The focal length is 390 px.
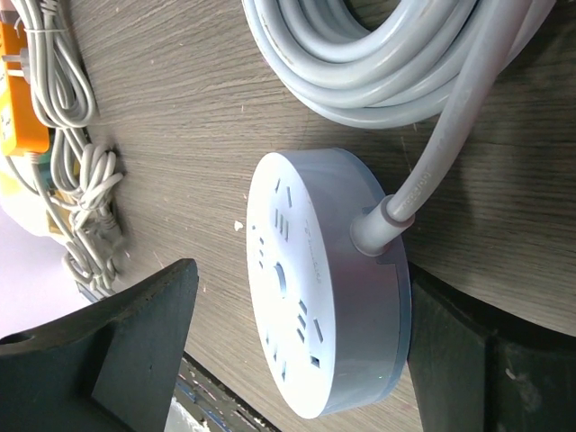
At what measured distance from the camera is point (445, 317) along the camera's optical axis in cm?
9.6

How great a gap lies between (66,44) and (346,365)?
39.5 centimetres

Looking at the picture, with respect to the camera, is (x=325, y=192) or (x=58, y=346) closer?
(x=58, y=346)

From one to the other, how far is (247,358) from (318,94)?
265 millimetres

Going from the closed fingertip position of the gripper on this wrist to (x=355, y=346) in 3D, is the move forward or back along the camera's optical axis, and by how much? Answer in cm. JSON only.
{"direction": "back", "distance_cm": 3.4}

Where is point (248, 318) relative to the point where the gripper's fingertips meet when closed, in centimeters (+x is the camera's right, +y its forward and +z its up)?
(-3.2, 15.3, -5.9)

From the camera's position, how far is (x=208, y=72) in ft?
0.76

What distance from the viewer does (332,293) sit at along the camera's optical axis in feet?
0.37

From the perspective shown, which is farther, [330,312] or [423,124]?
[423,124]

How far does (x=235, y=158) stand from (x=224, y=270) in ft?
0.33

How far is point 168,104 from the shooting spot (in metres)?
0.28

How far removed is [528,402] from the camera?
0.201 feet

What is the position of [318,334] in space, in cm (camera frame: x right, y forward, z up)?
(1.0, 12.4, -3.8)

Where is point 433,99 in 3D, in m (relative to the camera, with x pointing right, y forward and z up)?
(0.040, 0.106, 0.032)

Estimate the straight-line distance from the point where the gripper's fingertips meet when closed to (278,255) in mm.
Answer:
7

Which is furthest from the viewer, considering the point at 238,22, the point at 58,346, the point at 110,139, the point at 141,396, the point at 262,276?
the point at 110,139

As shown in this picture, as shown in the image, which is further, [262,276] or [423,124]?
[262,276]

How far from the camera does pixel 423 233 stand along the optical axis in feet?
0.52

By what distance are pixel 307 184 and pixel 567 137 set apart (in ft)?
0.26

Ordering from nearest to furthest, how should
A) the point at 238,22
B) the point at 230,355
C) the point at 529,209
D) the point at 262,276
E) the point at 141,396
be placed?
the point at 141,396 < the point at 529,209 < the point at 262,276 < the point at 238,22 < the point at 230,355

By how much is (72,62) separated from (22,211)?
0.32 m

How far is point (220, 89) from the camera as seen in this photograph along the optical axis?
0.23 m

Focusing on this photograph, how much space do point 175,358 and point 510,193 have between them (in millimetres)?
124

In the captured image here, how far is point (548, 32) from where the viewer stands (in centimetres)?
10.6

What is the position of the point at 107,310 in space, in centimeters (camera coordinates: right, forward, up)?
(-4.3, 9.4, -2.3)

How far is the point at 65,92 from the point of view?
0.38 meters

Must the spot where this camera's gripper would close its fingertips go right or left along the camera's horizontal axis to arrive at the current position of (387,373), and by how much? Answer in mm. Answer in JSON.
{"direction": "right", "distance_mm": 30}
